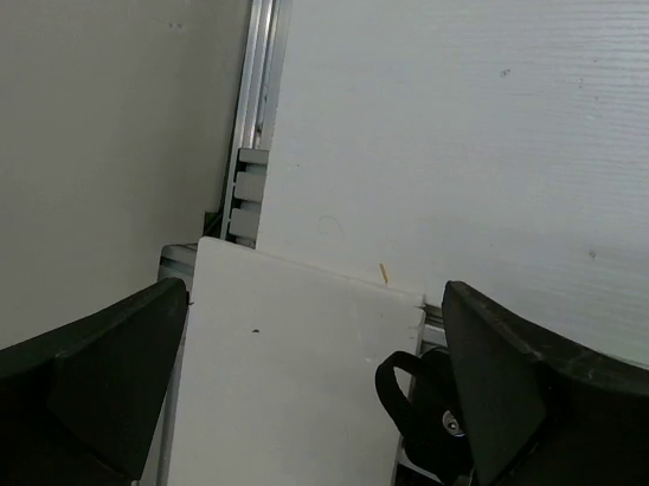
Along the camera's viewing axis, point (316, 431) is 309mm out.
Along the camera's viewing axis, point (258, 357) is 334mm out.
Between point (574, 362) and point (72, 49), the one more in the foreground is point (574, 362).
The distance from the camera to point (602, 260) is 221mm.
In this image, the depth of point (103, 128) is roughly 322mm.
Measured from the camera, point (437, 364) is 262mm away.
